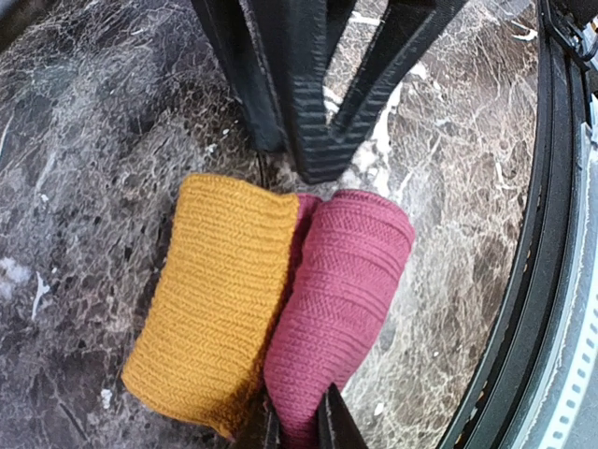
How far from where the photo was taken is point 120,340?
9.8 centimetres

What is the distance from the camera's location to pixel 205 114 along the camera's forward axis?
0.118 meters

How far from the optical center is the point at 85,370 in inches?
3.64

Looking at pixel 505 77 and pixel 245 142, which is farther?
pixel 505 77

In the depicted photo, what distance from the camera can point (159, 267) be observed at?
0.345 ft

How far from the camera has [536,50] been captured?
18.8 cm

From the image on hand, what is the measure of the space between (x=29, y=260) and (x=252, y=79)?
10.7 centimetres

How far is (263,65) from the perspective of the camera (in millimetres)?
68

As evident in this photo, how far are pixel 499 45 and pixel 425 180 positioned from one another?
147mm

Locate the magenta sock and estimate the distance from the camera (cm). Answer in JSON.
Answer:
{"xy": [340, 290], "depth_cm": 8.5}

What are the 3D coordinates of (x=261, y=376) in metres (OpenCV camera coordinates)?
(-0.009, 0.045, 0.090)

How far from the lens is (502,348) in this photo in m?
0.129

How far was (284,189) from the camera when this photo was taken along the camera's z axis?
0.120 metres

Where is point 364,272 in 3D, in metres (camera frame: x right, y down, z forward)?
(0.020, 0.013, 0.087)

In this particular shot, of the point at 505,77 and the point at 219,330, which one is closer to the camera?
the point at 219,330

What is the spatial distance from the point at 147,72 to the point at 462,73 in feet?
0.547

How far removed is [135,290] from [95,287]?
0.052 feet

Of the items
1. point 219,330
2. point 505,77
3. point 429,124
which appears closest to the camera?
point 219,330
